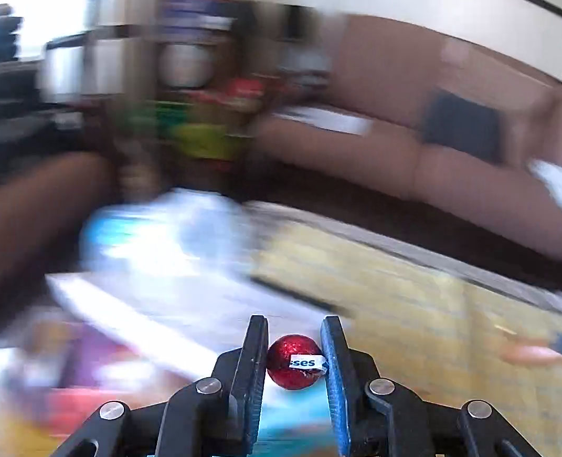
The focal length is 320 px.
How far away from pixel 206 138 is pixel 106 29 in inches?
25.42

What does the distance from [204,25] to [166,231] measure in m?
1.718

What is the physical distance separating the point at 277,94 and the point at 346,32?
652 mm

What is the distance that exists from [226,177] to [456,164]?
37.60 inches

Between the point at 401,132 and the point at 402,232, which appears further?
the point at 401,132

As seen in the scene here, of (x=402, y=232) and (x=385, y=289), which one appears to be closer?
(x=385, y=289)

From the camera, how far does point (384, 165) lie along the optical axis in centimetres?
103.4

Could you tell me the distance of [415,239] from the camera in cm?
107.5

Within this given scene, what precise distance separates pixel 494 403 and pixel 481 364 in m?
0.067

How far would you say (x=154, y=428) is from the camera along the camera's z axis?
6.8 centimetres

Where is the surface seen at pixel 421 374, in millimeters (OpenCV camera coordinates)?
(178, 185, 356)

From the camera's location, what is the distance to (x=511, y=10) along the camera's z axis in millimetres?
1071

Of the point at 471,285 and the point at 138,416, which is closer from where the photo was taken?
the point at 138,416

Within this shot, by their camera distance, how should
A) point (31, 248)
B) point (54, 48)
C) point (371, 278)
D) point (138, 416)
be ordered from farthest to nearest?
point (54, 48) → point (31, 248) → point (371, 278) → point (138, 416)

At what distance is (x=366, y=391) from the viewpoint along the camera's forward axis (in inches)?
3.09

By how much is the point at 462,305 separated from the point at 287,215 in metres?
0.367

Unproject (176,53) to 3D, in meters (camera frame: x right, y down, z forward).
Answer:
(-0.580, -0.959, 1.524)

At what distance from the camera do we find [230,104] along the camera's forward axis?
4.237 feet

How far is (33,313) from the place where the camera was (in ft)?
0.862

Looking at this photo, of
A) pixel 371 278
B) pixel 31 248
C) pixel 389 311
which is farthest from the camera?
pixel 31 248

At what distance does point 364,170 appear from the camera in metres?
1.056

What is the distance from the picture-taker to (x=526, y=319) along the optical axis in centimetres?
43.6

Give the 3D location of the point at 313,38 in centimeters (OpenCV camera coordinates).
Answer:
(17.1, -108.2, 160.8)
